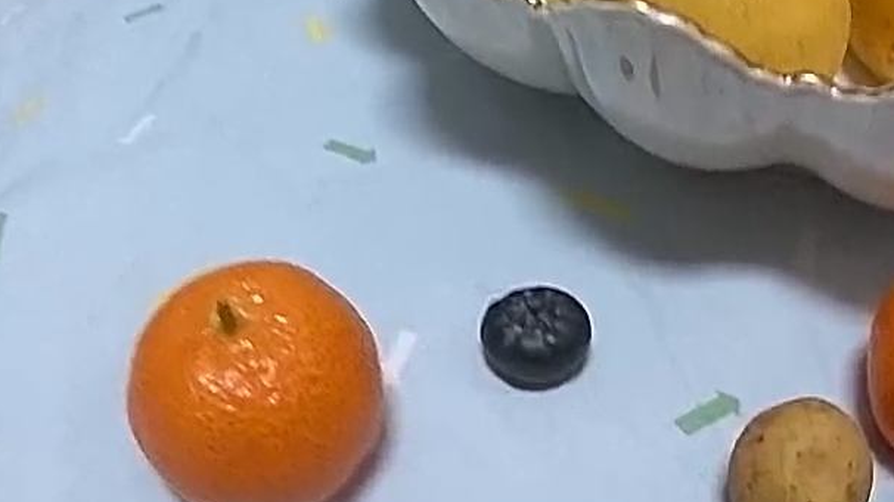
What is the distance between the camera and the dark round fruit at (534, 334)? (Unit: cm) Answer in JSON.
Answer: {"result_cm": 17.5}
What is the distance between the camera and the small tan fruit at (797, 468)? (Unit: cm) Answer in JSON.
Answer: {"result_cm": 14.1}
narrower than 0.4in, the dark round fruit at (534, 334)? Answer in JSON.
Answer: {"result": false}
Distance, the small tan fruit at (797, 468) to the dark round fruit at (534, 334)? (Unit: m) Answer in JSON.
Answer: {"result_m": 0.058}
